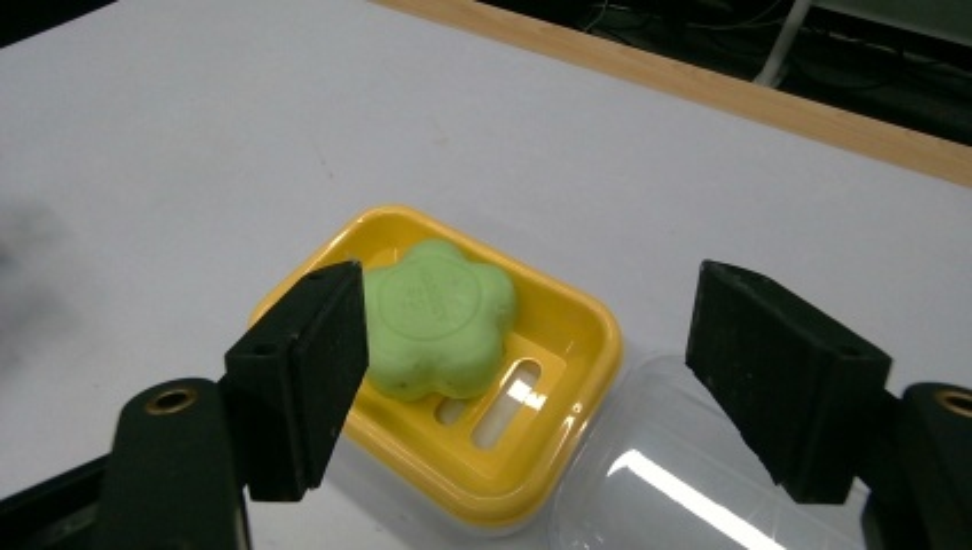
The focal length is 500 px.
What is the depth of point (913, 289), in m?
0.236
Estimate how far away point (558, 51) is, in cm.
38.0
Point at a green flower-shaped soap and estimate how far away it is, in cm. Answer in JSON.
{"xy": [436, 315], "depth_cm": 17.9}
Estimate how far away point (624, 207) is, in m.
0.274
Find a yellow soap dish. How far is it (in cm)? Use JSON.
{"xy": [574, 333], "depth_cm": 20.1}
